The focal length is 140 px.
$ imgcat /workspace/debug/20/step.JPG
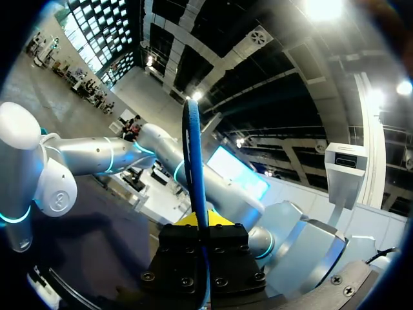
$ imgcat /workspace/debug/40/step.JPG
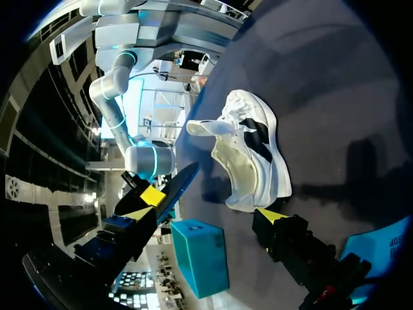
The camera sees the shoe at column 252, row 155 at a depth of 0.21m.
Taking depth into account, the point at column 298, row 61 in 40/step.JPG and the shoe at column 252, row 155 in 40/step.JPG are 0.22m apart.
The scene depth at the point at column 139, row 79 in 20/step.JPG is 6.94m.
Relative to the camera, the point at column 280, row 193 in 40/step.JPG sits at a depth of 0.22m.
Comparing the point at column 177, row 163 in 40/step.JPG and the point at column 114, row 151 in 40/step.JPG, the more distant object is the point at column 114, row 151 in 40/step.JPG.
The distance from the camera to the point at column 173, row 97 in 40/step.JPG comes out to 3.31m.
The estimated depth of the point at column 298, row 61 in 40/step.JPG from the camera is 0.17m.
